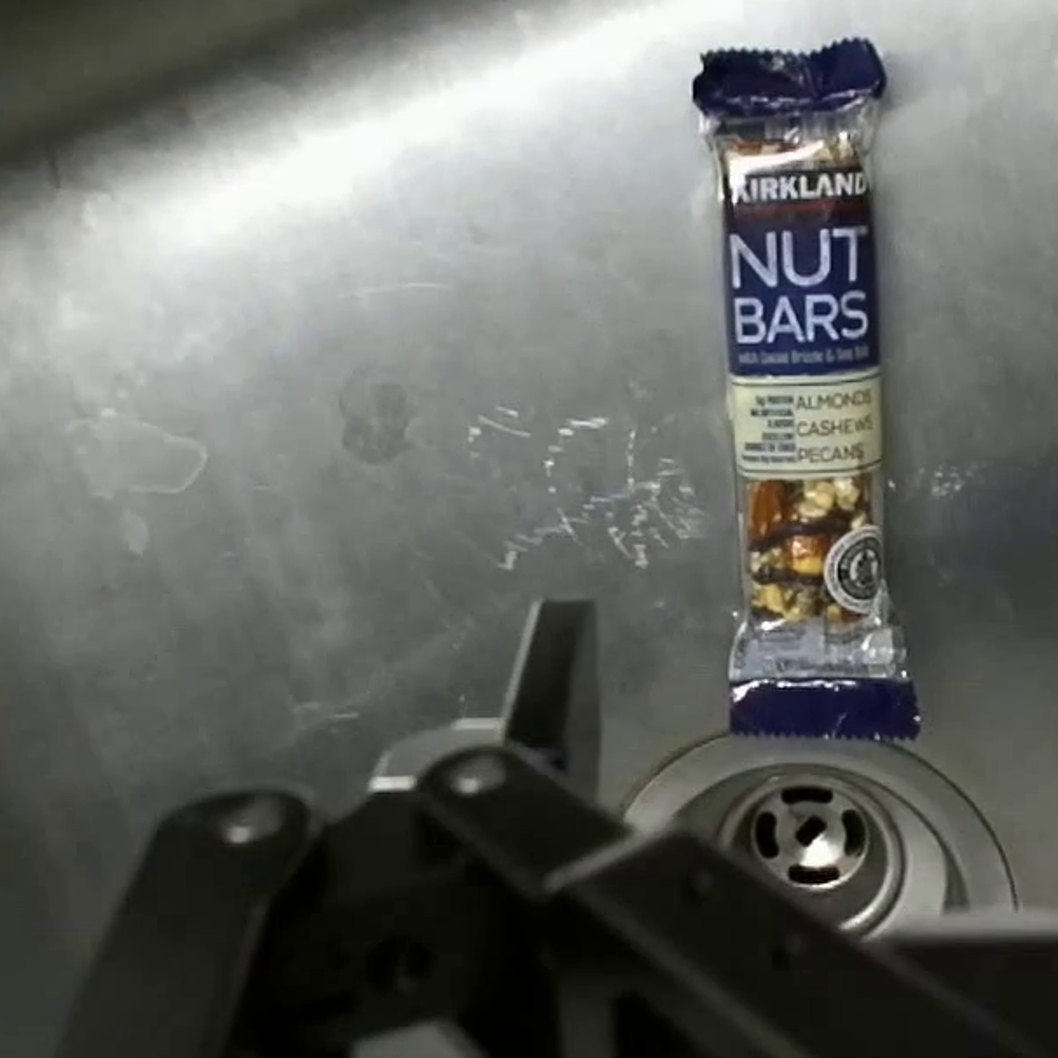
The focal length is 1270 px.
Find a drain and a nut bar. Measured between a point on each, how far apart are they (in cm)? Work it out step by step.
Drain: at (838, 812), depth ≈ 35.0 cm
Nut bar: at (823, 687), depth ≈ 30.9 cm
Gap in the image plane ≈ 4.2 cm
Depth gap = 35.0 - 30.9 = 4.1 cm
Distance = √(gap in the image plane² + depth gap²) = √(4.2² + 4.1²) = 5.9 cm
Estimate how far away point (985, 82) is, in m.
0.287
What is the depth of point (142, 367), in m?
0.323
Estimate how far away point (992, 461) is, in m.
0.308
